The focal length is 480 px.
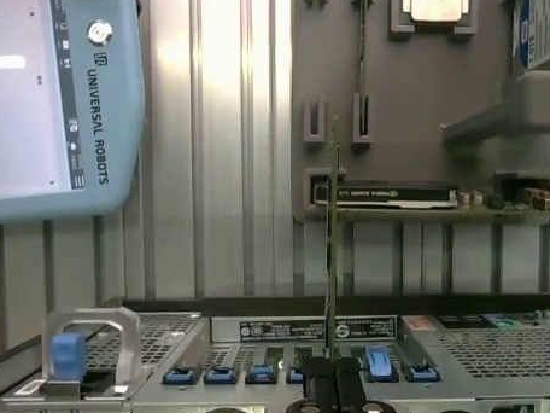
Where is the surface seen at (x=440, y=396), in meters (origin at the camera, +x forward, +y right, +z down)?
(0.209, 0.076, 0.087)

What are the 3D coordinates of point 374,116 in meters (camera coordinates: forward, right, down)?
(0.365, 0.077, -0.069)

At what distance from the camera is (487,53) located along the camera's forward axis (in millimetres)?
360

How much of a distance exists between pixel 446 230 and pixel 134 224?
249 millimetres

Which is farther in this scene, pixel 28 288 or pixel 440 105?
pixel 28 288

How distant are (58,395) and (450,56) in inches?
13.44

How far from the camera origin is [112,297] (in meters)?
0.386

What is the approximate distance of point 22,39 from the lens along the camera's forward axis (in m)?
0.352

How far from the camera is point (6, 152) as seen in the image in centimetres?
35.6

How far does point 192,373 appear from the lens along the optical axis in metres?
0.238

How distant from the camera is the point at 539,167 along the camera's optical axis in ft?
1.182

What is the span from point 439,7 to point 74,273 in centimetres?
34.9

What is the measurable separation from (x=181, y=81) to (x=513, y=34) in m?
0.259

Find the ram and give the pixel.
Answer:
(334, 230)

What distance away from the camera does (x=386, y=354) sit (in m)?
0.247

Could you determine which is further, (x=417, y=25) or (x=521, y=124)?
(x=417, y=25)

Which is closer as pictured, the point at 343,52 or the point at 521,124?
the point at 521,124

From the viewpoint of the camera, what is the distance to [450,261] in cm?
37.2

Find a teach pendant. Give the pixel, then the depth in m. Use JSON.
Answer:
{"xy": [24, 75], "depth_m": 0.353}
